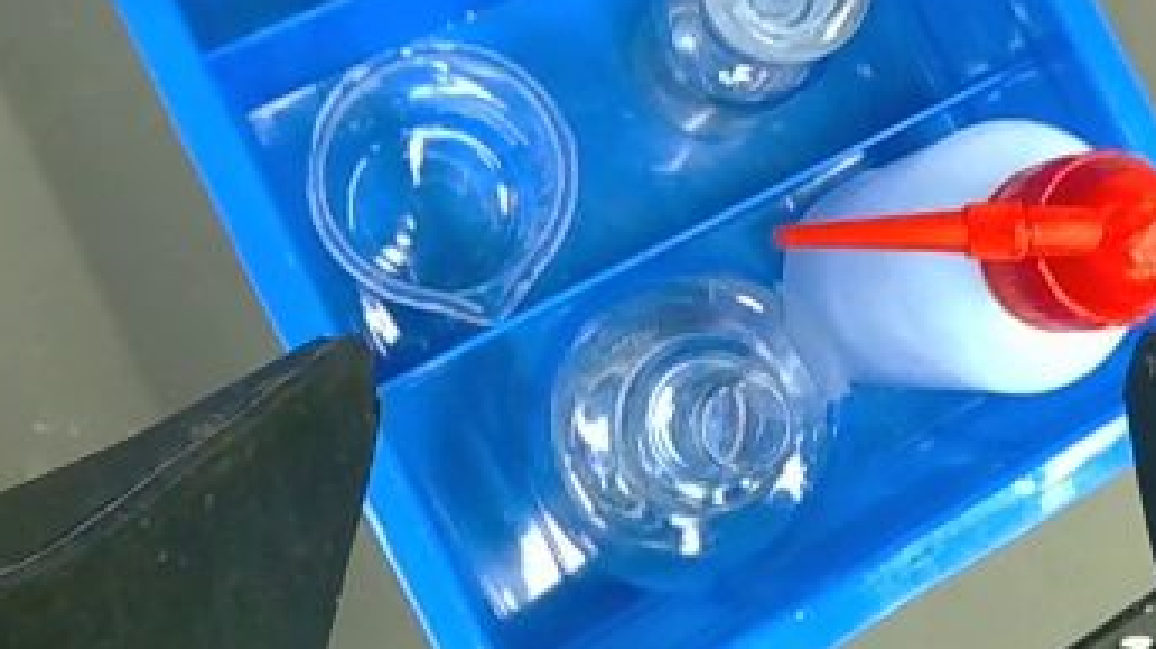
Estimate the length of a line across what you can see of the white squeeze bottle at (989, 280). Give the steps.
Physical size ≈ 5.7 cm
Endpoints: (989, 122), (989, 391)
Apparent size = 391 - 122 = 269 px
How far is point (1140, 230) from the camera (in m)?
0.23
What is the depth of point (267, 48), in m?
0.30
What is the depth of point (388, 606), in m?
0.34
